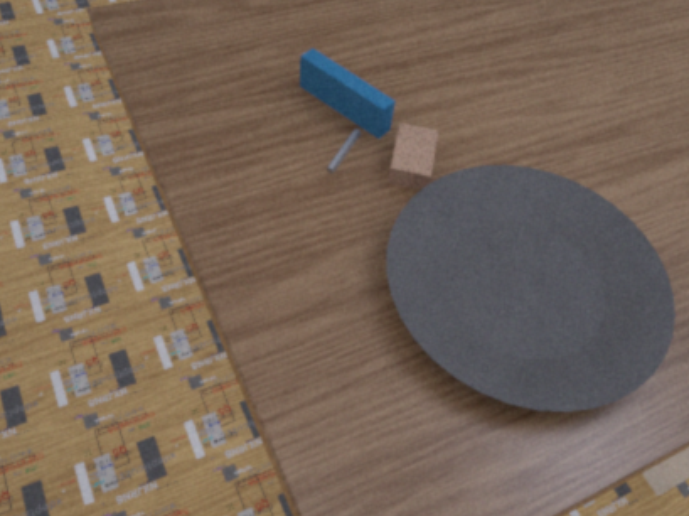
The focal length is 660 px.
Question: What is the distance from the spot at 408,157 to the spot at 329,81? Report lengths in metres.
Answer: 0.102 meters

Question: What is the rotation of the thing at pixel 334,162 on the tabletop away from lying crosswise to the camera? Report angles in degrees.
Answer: 64 deg

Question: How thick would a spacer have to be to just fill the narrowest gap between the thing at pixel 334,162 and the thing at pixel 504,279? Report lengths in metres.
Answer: 0.073 meters

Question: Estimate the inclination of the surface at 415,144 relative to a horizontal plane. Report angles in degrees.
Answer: 0 deg

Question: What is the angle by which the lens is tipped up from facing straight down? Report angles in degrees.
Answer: 36 deg

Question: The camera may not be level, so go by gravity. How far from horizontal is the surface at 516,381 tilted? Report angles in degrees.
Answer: 21 deg

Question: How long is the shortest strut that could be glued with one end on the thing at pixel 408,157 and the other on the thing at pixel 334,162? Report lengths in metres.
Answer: 0.031 meters

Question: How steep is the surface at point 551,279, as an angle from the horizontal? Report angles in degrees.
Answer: 0 deg

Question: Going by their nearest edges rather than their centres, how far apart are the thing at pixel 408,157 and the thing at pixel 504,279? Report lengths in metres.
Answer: 0.006 meters

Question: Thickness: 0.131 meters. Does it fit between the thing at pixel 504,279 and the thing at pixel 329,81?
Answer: no

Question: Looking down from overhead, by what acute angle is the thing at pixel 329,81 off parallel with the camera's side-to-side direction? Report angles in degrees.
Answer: 40 deg

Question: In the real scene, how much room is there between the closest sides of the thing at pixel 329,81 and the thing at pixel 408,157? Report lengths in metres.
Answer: 0.010 meters

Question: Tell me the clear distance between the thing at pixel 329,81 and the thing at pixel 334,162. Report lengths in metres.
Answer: 0.008 meters

